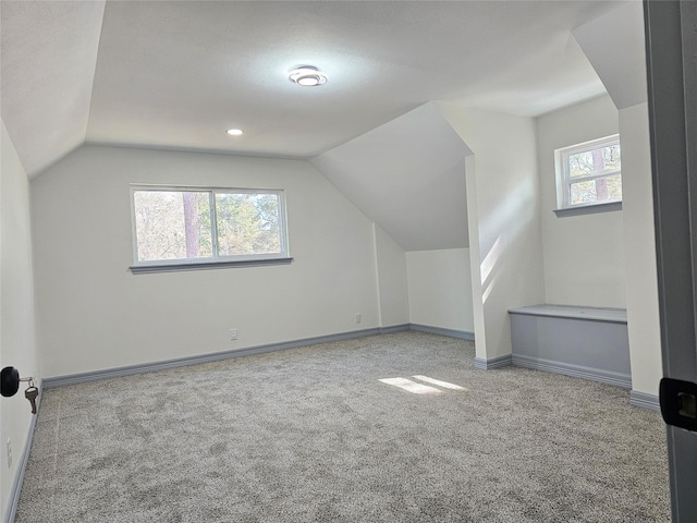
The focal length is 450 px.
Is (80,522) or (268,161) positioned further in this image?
(268,161)

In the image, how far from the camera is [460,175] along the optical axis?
431cm

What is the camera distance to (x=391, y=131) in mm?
4312

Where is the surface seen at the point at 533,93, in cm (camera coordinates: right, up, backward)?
(148, 135, -365)

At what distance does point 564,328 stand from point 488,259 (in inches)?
32.6

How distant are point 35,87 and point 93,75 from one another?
567 millimetres

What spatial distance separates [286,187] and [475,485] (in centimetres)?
418

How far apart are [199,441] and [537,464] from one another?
74.4 inches

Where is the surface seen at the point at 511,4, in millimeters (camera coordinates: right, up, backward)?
(809, 1274, -2258)

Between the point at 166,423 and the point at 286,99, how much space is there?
2.48 metres

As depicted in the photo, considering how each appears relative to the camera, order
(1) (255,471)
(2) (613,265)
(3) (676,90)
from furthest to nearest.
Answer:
(2) (613,265) → (1) (255,471) → (3) (676,90)

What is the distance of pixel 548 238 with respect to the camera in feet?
14.4

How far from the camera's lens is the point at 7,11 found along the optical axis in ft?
4.95

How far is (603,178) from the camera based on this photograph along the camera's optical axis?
398 centimetres

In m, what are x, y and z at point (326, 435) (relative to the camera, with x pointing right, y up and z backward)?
(-0.13, -1.04, -2.71)

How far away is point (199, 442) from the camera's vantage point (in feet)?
8.91

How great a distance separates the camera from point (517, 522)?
5.77 ft

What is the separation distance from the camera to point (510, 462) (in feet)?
7.39

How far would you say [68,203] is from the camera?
433 cm

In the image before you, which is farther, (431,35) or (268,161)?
(268,161)

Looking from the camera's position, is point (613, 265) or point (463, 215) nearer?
point (613, 265)

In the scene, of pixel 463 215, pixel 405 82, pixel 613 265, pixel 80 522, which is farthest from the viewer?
pixel 463 215

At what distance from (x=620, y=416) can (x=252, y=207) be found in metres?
4.14
